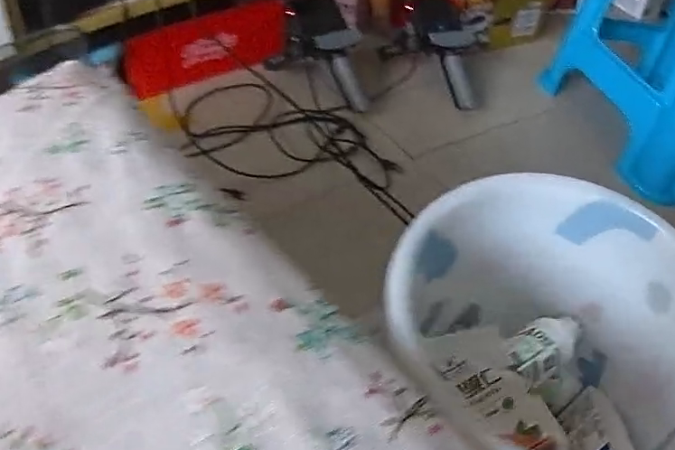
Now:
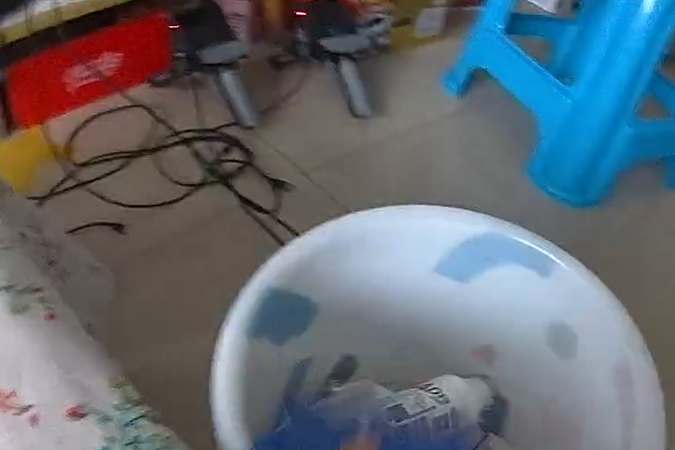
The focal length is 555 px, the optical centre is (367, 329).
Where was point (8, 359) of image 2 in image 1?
[214, 260]
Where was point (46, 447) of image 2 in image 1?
[255, 329]
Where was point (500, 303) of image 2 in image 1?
[610, 260]
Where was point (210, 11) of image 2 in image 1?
[321, 1]
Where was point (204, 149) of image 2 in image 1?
[318, 128]
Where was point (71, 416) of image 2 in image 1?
[276, 307]
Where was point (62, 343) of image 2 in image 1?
[264, 252]
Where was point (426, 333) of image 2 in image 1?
[547, 284]
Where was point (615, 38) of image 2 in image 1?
out of view
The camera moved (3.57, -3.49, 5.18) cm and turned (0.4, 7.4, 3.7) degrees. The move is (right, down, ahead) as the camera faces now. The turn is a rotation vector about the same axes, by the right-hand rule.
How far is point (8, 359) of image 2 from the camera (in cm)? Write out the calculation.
In image 1: (214, 260)
Lens distortion: too large to triangulate
Depth by eye ≈ 17.9 cm
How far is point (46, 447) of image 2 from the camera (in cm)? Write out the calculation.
In image 1: (255, 329)
Lens distortion: too large to triangulate
Depth by eye ≈ 16.5 cm
